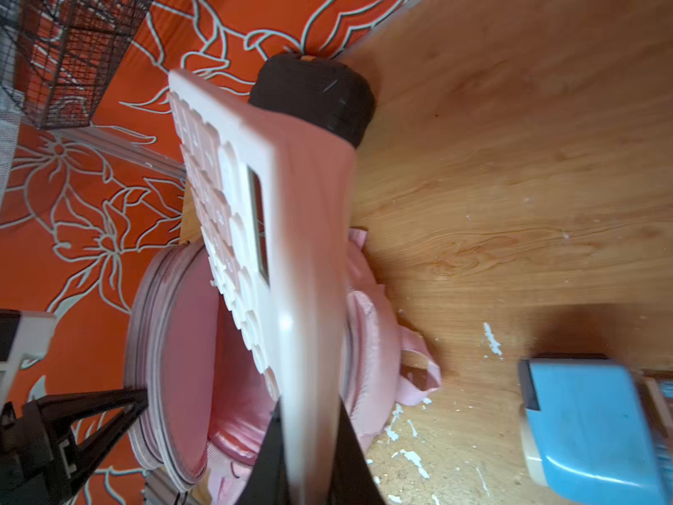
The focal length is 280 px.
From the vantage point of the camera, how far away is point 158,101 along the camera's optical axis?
0.573 meters

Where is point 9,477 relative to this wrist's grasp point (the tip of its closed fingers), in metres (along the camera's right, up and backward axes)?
(-0.205, -0.091, -0.074)

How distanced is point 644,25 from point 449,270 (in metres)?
0.243

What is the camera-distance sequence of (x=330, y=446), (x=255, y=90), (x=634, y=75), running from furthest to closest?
(x=255, y=90)
(x=634, y=75)
(x=330, y=446)

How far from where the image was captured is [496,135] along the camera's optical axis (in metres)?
0.308

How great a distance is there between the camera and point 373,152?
0.399 m

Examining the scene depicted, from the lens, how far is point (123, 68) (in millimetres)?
490

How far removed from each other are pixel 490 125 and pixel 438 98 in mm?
75

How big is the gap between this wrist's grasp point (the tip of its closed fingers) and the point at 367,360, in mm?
198

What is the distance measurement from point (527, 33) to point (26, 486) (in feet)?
1.837

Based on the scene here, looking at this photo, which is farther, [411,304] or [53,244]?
[53,244]

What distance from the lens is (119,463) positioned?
632 mm

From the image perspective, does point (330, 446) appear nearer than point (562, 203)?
Yes

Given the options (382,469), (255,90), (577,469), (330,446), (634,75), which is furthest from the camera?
(255,90)

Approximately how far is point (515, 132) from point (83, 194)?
85.9 centimetres

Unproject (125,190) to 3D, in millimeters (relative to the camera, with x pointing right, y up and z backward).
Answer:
(-567, 155, -703)

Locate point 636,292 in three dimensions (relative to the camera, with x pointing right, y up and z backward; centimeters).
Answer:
(22.2, -2.7, -23.5)

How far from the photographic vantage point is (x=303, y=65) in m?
0.415

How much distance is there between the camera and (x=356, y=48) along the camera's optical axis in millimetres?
452

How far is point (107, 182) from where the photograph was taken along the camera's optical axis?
669mm

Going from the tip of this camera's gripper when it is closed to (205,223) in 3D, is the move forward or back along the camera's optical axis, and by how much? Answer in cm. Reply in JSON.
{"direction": "forward", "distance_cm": 6.0}

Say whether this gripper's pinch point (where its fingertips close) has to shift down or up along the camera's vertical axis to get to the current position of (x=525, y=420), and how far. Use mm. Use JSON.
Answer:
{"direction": "down", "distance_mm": 71}

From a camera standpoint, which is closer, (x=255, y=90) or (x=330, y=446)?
(x=330, y=446)

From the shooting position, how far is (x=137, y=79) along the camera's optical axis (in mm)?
516

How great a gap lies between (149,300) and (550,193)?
1.288ft

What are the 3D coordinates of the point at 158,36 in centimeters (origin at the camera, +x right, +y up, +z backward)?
(-30.2, 34.2, -44.0)

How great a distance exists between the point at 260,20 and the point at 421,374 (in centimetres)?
52.9
